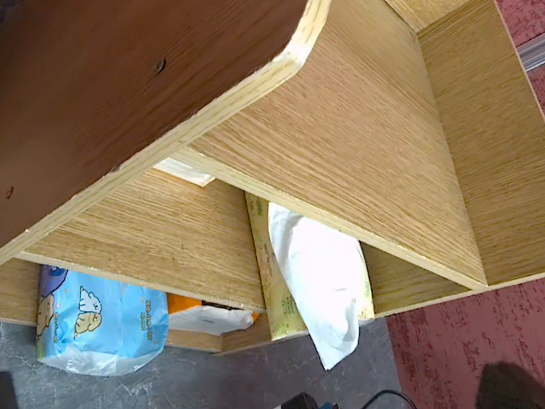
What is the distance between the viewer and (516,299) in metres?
0.84

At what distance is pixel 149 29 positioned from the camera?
0.22 m

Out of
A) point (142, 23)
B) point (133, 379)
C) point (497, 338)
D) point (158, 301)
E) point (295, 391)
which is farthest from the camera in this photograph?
point (497, 338)

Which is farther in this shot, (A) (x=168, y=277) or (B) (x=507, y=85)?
(B) (x=507, y=85)

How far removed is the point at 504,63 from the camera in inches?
16.99

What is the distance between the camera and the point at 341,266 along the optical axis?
415mm

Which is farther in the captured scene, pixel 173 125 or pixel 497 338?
pixel 497 338

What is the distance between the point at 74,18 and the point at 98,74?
84mm

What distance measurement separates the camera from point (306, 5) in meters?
0.15

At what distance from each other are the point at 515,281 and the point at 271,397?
0.36m

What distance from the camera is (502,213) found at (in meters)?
0.41

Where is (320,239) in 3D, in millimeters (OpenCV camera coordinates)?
(37, 24, 405)

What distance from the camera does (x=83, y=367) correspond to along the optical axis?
1.367 ft

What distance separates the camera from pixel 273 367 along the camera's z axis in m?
0.66

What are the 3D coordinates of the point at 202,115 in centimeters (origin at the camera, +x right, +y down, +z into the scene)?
(-2.6, -3.1, 17.5)

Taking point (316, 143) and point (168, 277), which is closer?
point (316, 143)

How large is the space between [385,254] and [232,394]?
0.26 metres

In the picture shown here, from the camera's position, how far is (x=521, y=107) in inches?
16.25

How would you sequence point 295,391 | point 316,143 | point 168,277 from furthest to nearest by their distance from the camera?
1. point 295,391
2. point 168,277
3. point 316,143

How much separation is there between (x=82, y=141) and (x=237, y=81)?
0.11 m

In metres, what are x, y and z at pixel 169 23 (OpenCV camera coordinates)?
(-0.047, -0.077, 0.209)

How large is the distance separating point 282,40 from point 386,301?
344 mm

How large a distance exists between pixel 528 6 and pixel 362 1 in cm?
49.4
